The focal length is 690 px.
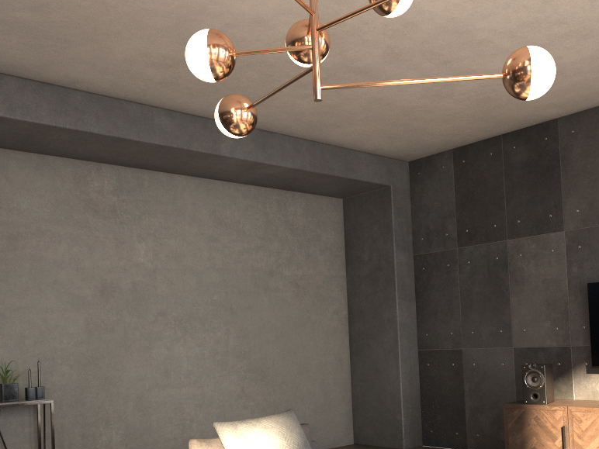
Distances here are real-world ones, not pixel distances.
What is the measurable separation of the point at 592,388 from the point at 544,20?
3115 millimetres

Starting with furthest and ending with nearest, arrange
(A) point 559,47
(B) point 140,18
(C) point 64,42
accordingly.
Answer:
(A) point 559,47 > (C) point 64,42 > (B) point 140,18

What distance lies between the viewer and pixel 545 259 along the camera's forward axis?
20.1ft

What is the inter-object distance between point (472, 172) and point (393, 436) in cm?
282

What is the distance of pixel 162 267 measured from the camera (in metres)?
6.22

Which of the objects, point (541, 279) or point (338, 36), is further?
point (541, 279)

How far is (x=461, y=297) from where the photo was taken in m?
6.80

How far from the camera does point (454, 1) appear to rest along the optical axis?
406 cm

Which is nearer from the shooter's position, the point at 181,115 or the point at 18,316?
the point at 18,316

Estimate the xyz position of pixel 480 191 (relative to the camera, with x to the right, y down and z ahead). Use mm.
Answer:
(1776, -318, 6747)

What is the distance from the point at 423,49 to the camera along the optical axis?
15.4ft

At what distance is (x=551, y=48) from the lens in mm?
4731

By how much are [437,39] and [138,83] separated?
2.12 metres

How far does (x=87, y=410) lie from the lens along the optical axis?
5541 mm

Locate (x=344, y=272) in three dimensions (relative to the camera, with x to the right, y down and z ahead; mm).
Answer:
(509, 538, 7667)

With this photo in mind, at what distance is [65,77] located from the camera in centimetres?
498

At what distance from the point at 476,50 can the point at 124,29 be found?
226 cm

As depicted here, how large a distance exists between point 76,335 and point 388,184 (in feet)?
11.4

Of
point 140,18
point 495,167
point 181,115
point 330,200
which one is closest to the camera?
point 140,18

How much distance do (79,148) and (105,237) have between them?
0.79 meters

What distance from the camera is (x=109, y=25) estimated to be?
13.9 ft

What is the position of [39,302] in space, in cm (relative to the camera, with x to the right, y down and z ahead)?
(-205, 62, 547)

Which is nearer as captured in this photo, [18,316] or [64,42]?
[64,42]
